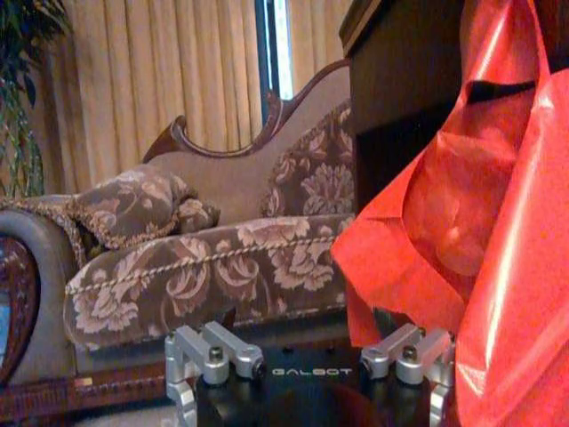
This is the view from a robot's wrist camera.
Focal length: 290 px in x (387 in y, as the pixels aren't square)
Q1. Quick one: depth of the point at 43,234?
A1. 91.0 cm.

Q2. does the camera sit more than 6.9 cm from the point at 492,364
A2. Yes.

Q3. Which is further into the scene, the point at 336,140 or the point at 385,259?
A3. The point at 336,140.

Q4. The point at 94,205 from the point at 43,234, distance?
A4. 15.6 cm.

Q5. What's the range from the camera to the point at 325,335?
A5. 100.4 cm.

